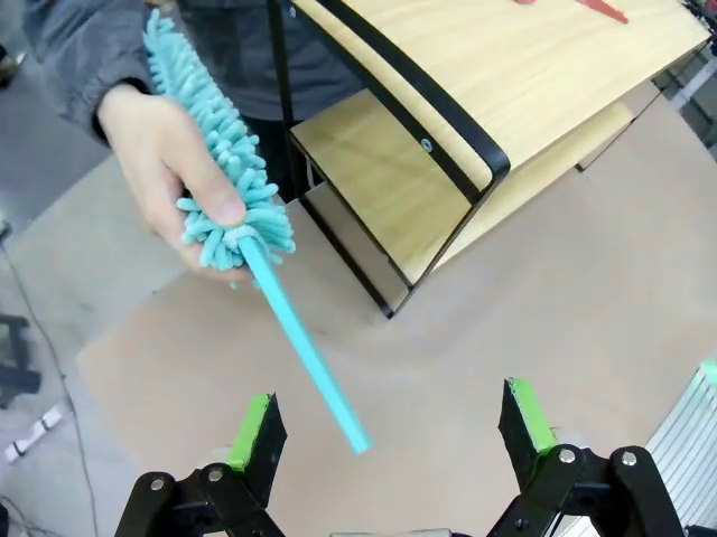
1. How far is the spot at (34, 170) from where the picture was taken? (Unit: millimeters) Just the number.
1464
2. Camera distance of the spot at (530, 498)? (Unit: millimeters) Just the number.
78
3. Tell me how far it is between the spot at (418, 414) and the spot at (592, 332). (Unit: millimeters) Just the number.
276
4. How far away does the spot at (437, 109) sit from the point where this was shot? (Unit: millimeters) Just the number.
175
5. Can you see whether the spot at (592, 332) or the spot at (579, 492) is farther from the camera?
spot at (592, 332)
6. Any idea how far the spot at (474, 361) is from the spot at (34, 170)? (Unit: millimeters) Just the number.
2083
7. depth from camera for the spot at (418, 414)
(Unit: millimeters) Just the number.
474
